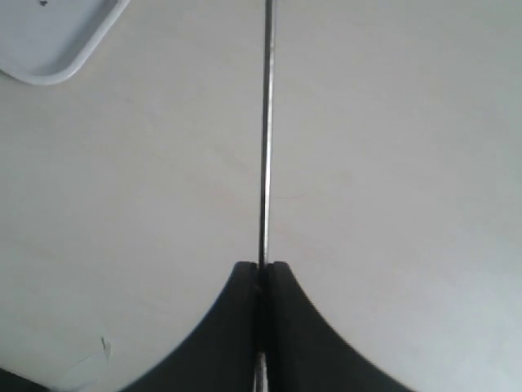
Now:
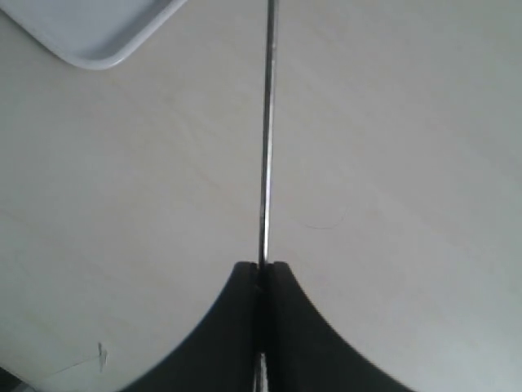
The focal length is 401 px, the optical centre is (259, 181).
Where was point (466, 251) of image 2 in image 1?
[437, 198]
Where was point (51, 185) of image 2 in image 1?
[30, 200]
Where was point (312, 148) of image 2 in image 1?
[275, 124]
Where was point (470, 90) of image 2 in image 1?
[420, 42]
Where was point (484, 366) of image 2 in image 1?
[469, 301]
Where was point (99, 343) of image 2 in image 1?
[101, 337]
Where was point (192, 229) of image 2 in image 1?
[171, 219]
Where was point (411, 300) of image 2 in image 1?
[390, 251]
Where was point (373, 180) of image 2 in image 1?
[338, 145]
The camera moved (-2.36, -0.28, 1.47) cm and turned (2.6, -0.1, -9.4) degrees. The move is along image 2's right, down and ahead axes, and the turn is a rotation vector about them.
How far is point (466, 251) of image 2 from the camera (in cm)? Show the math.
Match in image 1: (437, 198)
Lens distortion: small
With the camera's turn undone = (437, 198) rotated by (-2.6, 0.1, 9.4) degrees = (432, 245)
Disparity in x = 432 - 466 = -34 px
Pixels from centre = 432 - 259 = 173 px
Depth = (focal length * move right - pixels from centre * move ahead) / disparity = (401 * (-2.36) - 173 * 1.47) / (-34) = (-946.36 - 254.31) / (-34) = -1200.67 / (-34) = 35.3 cm
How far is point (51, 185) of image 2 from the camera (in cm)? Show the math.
Match in image 1: (30, 200)
Lens distortion: small
With the camera's turn undone = (30, 200) rotated by (-2.6, 0.1, 9.4) degrees = (29, 181)
Disparity in x = 29 - 51 = -22 px
Pixels from centre = 29 - 259 = -230 px
Depth = (focal length * move right - pixels from centre * move ahead) / disparity = (401 * (-2.36) - (-230) * 1.47) / (-22) = (-946.36 - (-338.1)) / (-22) = -608.26 / (-22) = 27.6 cm
